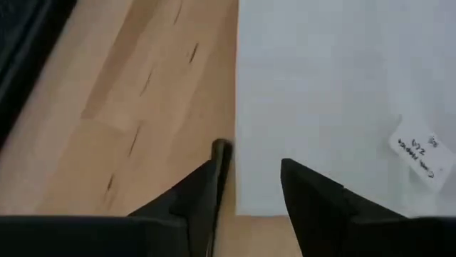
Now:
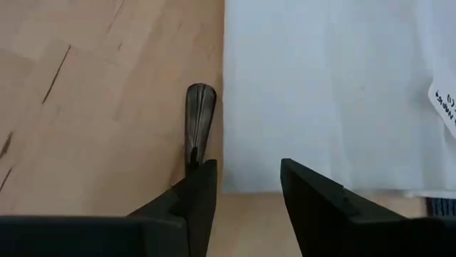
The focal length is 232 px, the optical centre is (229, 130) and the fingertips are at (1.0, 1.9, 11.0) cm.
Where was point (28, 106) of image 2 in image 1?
[120, 160]
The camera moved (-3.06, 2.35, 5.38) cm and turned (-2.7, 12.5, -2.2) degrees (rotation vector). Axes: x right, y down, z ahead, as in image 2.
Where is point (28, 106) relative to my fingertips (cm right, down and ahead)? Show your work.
In image 1: (120, 160)
Lens distortion: small
Corrected for the turn = (120, 160) rotated by (2.7, -12.5, 2.2) degrees = (50, 147)
Disparity in y = 147 - 106 = 41 px
Pixels from centre = 147 - 130 = 17 px
Depth = (focal length * move down - pixels from centre * move ahead) / disparity = (232 * 2.35 - 17 * 5.38) / 41 = (545.2 - 91.46) / 41 = 453.74 / 41 = 11.1 cm
Right of the camera: about -9.8 cm
Down from the camera: about -1.2 cm
From the fingertips = (right, down, depth) - fingertips = (-9.8, -1.2, 11.1) - (1.0, 1.9, 11.0) = (-10.8, -3.1, 0.1) cm
Between the fingers? no
